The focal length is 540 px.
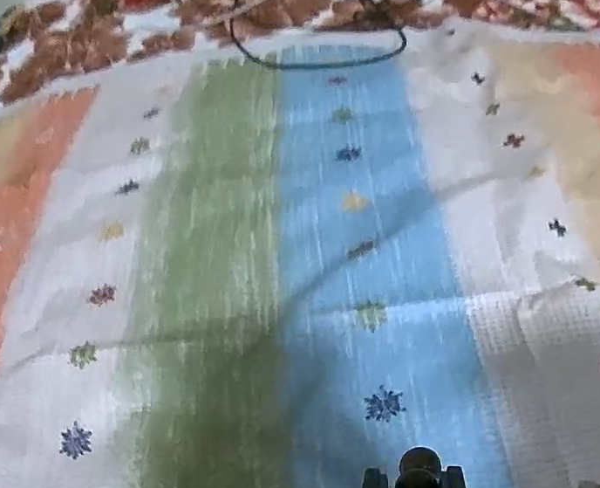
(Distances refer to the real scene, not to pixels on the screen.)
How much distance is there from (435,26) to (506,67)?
12.9 cm

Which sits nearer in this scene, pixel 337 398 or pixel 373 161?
pixel 337 398

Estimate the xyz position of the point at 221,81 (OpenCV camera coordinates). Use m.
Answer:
(-0.089, -0.177, 0.563)

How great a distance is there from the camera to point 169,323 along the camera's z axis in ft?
1.119

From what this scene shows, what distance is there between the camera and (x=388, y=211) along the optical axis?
38.7cm

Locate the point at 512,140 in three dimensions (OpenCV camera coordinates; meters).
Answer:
(0.177, -0.094, 0.433)

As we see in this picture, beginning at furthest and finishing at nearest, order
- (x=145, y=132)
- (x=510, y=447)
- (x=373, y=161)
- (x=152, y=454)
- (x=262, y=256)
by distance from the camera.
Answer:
(x=145, y=132), (x=373, y=161), (x=262, y=256), (x=152, y=454), (x=510, y=447)

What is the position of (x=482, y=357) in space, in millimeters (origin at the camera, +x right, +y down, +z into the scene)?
(104, 64, 289)

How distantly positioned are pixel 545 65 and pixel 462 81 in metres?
0.117

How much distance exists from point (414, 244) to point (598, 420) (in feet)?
0.546

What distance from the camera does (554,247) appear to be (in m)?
0.339

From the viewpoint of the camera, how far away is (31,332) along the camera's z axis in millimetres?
353

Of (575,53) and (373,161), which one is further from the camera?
(575,53)

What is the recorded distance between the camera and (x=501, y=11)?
64.2 cm

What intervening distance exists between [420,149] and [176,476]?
1.025ft

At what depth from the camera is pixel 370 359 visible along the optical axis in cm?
30.1

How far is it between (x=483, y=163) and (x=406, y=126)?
0.082 metres

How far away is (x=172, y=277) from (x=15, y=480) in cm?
17.2

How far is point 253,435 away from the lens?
27.7 cm

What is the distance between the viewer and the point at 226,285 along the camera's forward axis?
35.8cm

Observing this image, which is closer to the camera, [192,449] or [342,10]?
[192,449]

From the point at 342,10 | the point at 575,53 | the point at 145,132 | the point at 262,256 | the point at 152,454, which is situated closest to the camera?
the point at 152,454

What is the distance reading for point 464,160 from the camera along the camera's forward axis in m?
0.420
